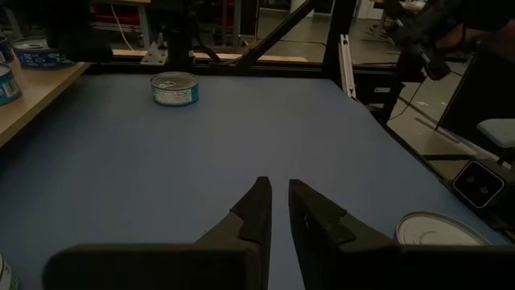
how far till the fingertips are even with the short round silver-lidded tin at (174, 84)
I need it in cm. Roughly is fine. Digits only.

37

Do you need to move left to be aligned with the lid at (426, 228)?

No

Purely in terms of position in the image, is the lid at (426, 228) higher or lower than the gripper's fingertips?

Lower

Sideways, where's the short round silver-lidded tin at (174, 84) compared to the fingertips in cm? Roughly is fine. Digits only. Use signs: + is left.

16

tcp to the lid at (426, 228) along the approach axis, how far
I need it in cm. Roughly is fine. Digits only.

10

